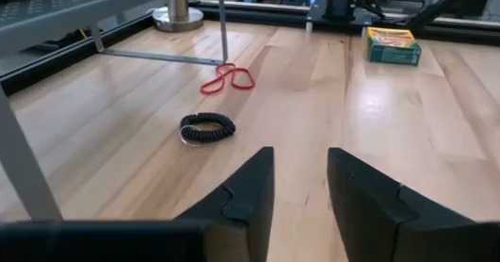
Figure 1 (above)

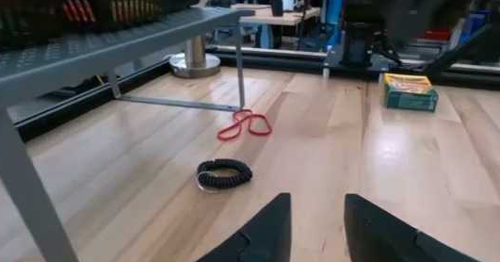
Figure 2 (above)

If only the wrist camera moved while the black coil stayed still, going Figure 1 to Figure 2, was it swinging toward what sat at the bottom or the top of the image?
the top

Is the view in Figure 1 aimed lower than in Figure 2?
yes

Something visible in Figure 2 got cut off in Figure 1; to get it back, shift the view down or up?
up

